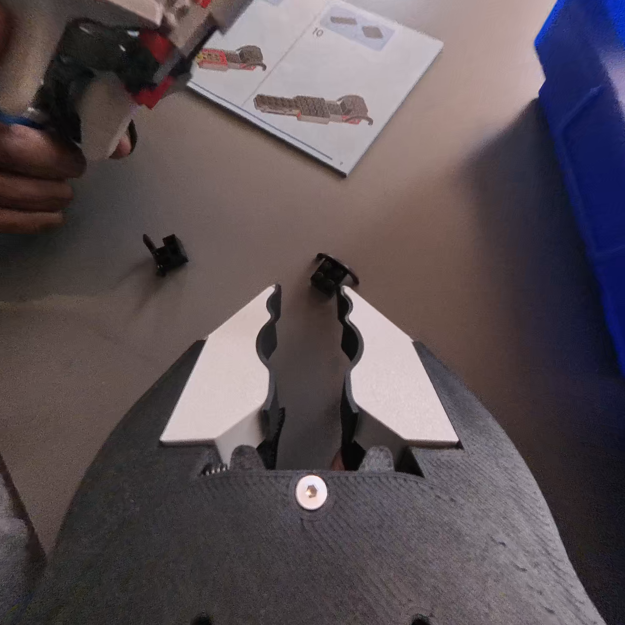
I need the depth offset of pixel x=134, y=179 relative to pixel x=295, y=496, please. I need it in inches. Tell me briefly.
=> Roughly 5.5 inches farther from the camera.
